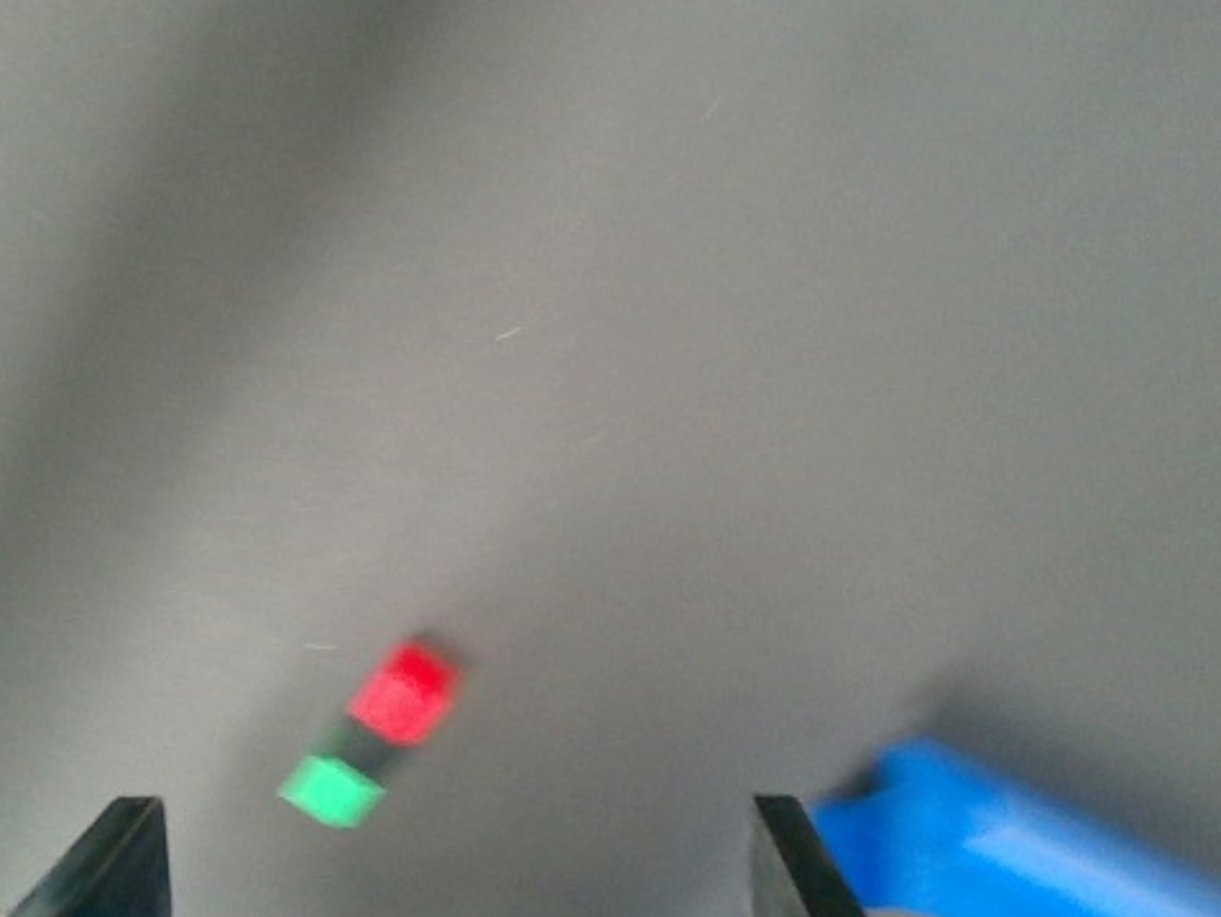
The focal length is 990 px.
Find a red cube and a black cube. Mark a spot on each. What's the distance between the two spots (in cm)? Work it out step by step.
Red cube: pixel (407, 685), depth: about 53.5 cm
Black cube: pixel (371, 744), depth: about 56.2 cm
Gap across the image: about 4.5 cm
Depth gap = 56.2 - 53.5 = 2.7 cm
Straight-line distance = sqrt(gap across the image^2 + depth gap^2) = sqrt(4.5^2 + 2.7^2) = 5.2 cm
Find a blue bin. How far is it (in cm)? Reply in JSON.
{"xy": [1058, 877], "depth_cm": 48.3}
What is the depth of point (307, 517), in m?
0.541
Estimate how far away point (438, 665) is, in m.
0.561
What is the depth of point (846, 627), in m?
0.536
